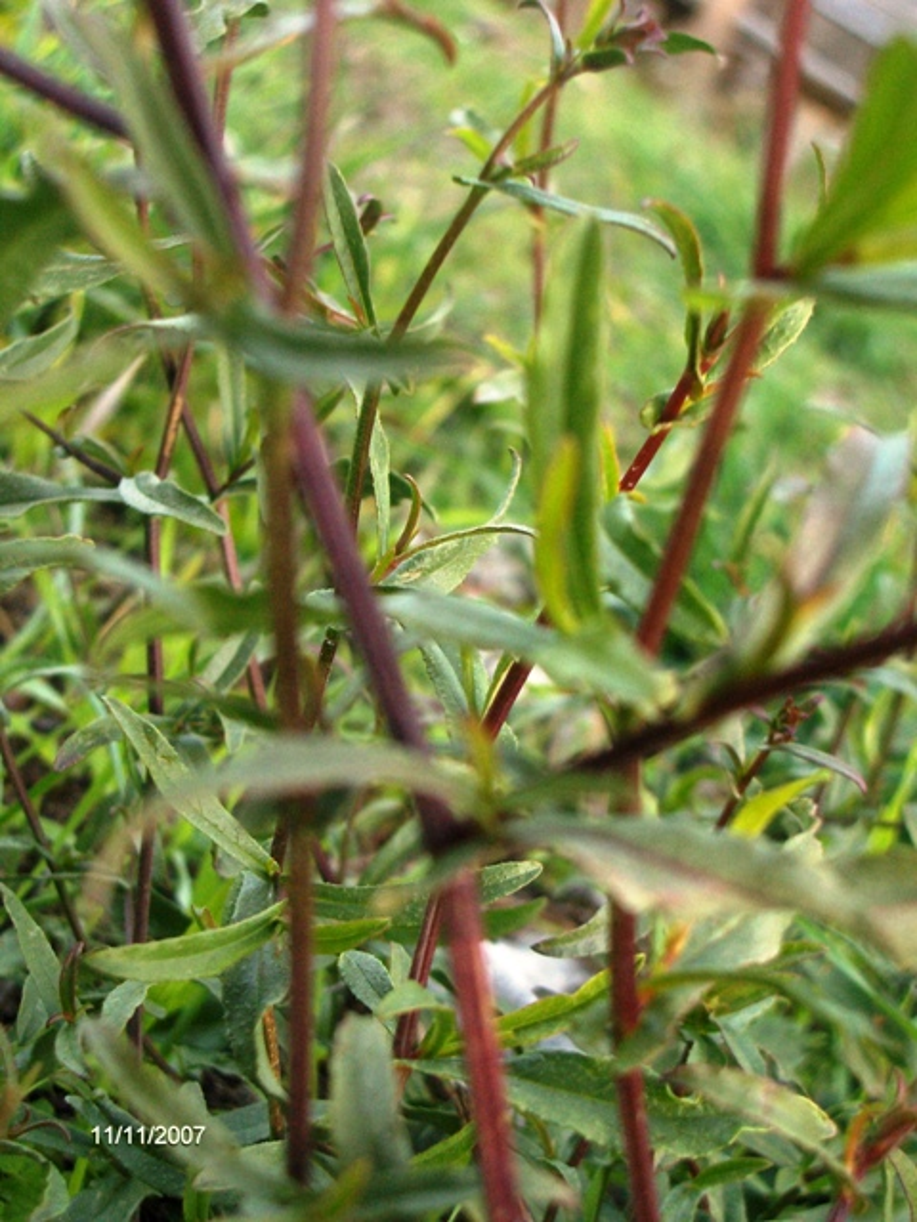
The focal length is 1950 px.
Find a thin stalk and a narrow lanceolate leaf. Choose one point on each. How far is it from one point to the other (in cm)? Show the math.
Thin stalk: at (679, 564), depth ≈ 33.2 cm
Narrow lanceolate leaf: at (570, 440), depth ≈ 32.6 cm
Gap in the image plane ≈ 2.8 cm
Depth gap = 33.2 - 32.6 = 0.6 cm
Total distance = √(gap in the image plane² + depth gap²) = √(2.8² + 0.6²) = 2.9 cm
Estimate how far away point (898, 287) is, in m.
0.321
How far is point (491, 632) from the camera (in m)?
0.335
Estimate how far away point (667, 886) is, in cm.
31.1
